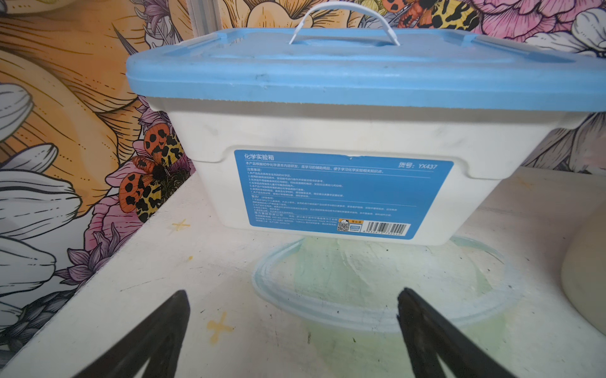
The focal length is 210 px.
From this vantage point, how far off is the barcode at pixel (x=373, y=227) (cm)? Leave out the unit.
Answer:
22.2
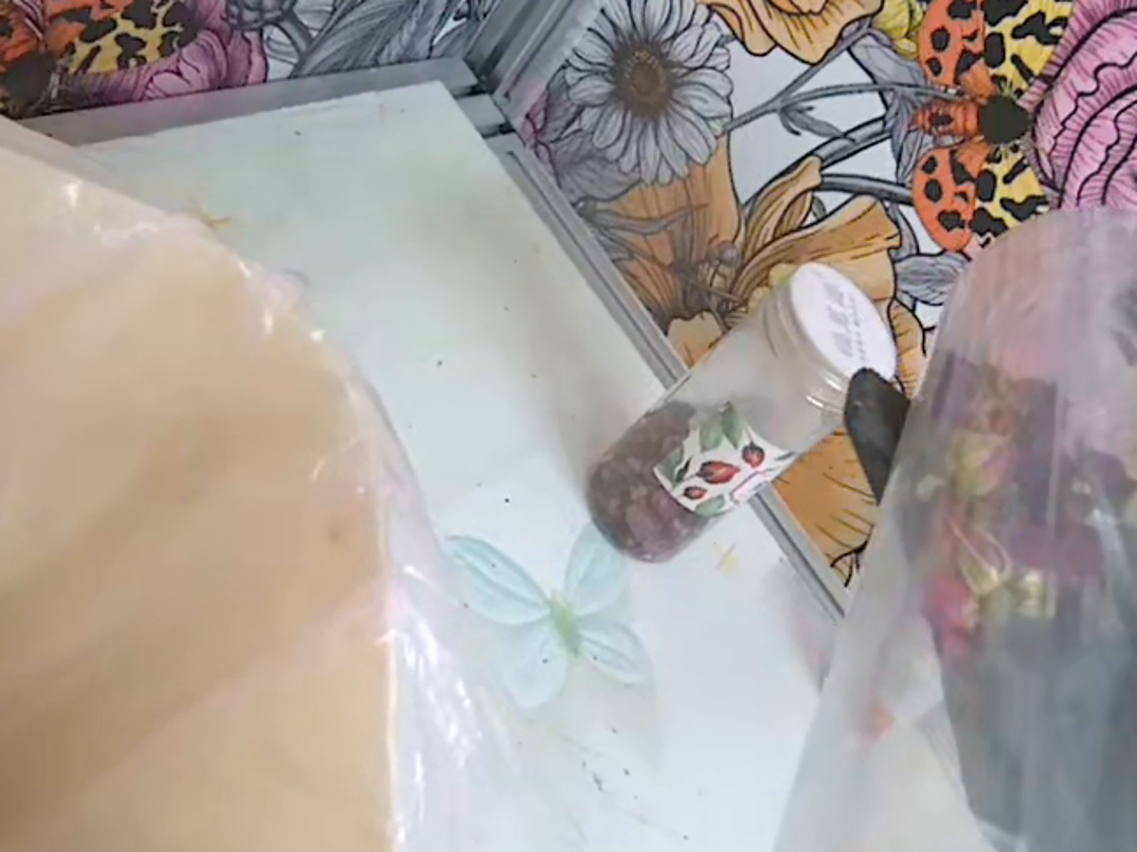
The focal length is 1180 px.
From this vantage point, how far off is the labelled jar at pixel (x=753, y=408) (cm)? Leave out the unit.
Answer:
54.3
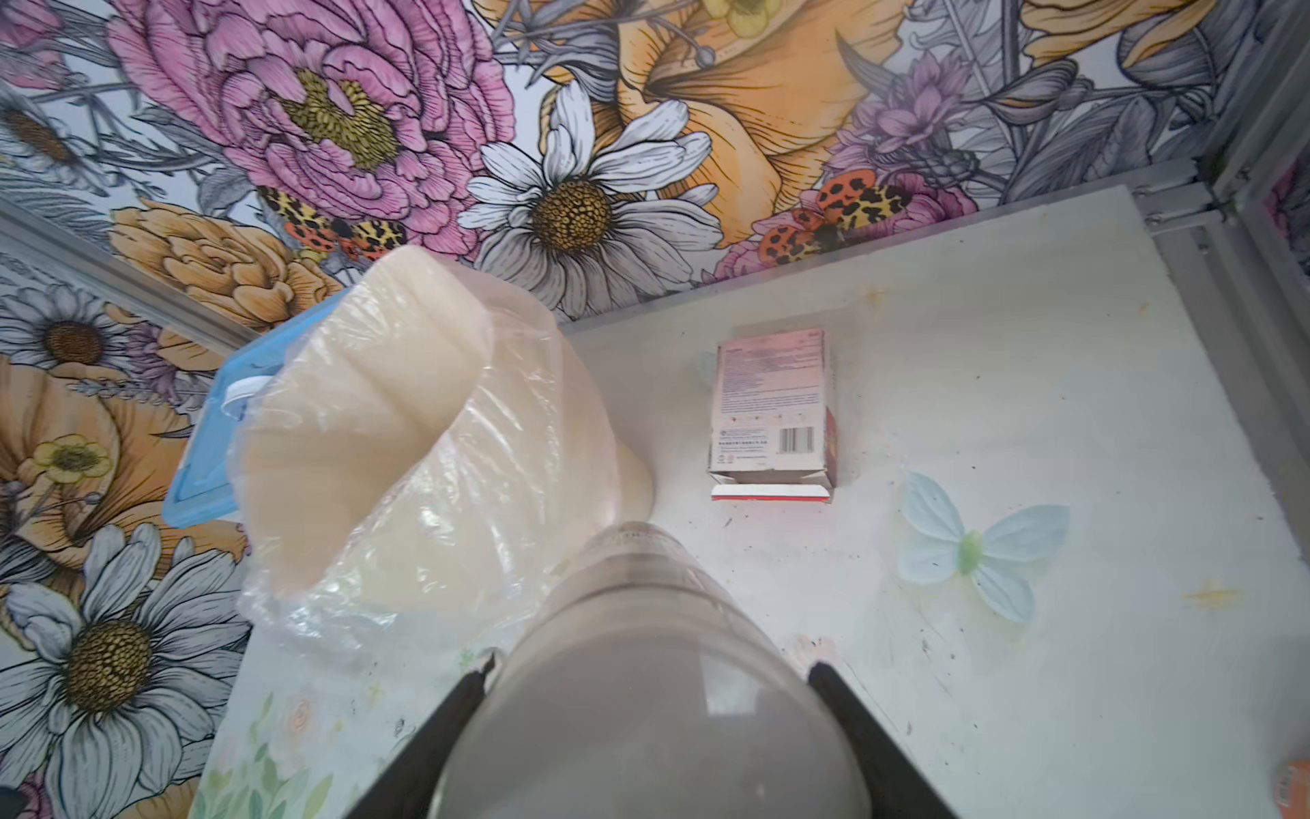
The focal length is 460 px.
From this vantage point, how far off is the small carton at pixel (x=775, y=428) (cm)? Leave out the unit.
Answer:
40.6
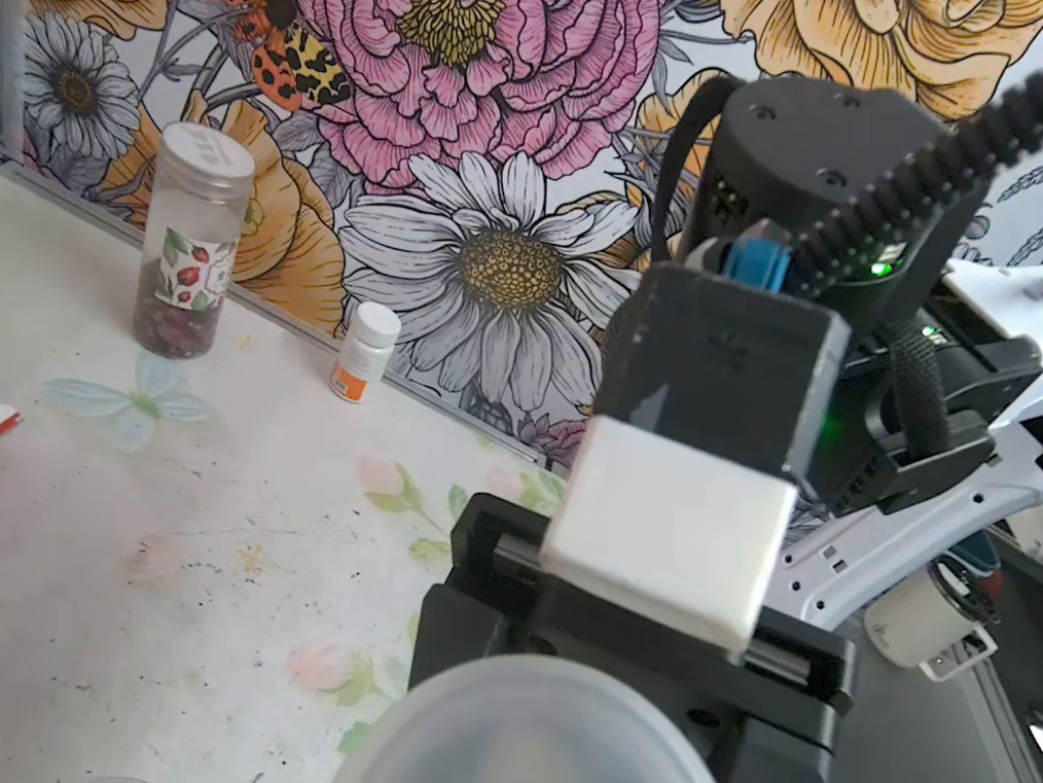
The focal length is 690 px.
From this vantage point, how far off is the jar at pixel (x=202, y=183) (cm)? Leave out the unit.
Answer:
49.4
